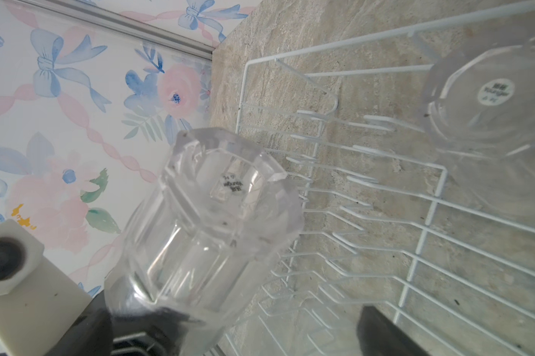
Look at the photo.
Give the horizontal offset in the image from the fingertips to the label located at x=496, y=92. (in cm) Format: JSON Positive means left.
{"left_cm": -13.0}
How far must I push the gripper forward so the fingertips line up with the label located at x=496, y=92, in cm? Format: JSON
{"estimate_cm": 6.7}
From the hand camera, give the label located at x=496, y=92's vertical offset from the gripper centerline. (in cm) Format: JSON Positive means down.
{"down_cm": -6.5}
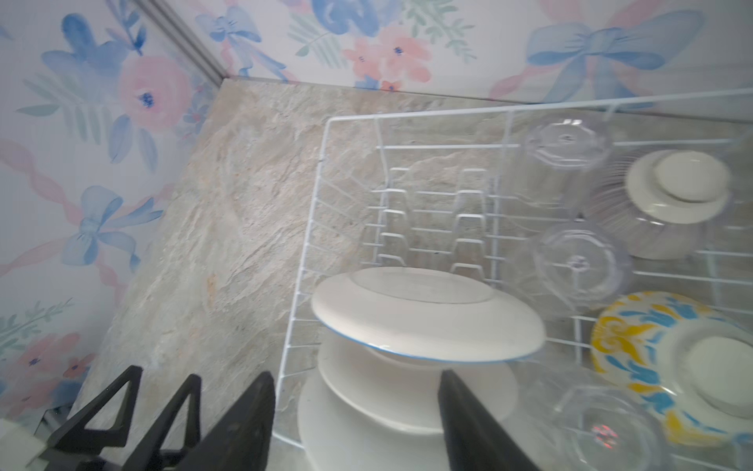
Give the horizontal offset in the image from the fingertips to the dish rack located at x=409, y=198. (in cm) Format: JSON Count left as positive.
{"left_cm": -8.3}
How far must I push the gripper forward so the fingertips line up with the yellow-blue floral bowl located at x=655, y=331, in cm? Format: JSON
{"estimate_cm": 10.7}
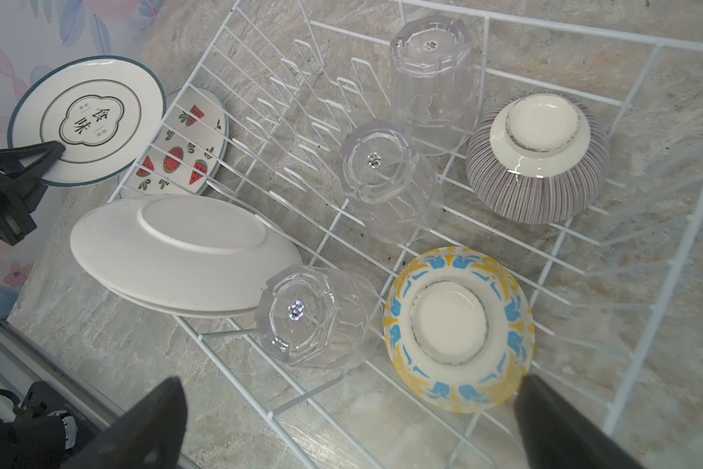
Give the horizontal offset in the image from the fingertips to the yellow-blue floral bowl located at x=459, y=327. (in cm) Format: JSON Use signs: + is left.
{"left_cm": -7.7}
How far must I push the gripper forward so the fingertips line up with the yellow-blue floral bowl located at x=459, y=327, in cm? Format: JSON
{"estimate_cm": 10.9}
